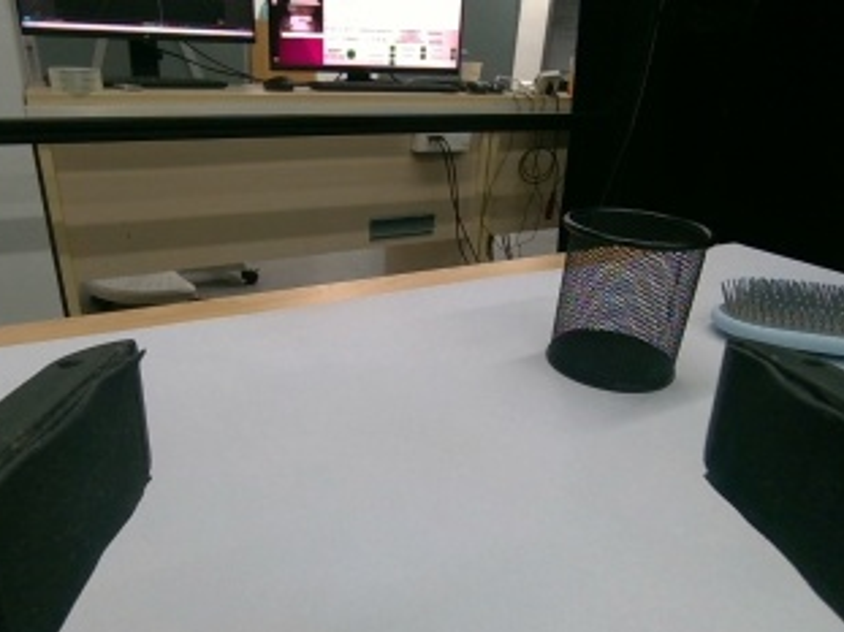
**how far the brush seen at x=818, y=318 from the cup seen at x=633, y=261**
23.8 cm

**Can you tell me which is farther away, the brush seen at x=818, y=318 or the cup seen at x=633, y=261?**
the brush

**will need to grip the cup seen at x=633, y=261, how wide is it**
7.6 cm

